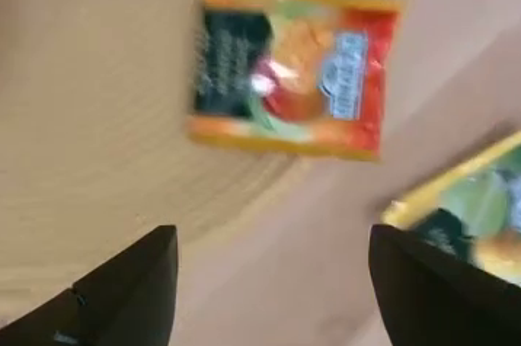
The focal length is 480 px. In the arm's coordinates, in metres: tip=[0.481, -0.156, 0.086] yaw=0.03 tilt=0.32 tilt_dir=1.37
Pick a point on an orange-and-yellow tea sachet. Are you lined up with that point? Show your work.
Orange-and-yellow tea sachet: pixel (290, 80)
Where the gripper would land: (247, 204)
Gap right in the image ≈ 0.015 m
Gap up in the image ≈ 0.050 m
Image right, in the arm's axes = (cos(yaw), sin(yaw)) = (cos(0.03), sin(0.03)) = (1.000, 0.030)
Image up, in the arm's axes = (-sin(yaw), cos(yaw)) = (-0.030, 1.000)
Move = gap right · image right + gap up · image up = 0.015 · (1.000, 0.030) + 0.050 · (-0.030, 1.000) = (0.013, 0.050) m
New position = tip + move = (0.481, -0.156) + (0.013, 0.050) = (0.494, -0.106) m
Length of the move = √(0.013² + 0.050²) = 0.052 m
Lined up (within 0.02 m)? 0.052 ≥ 0.02, so no
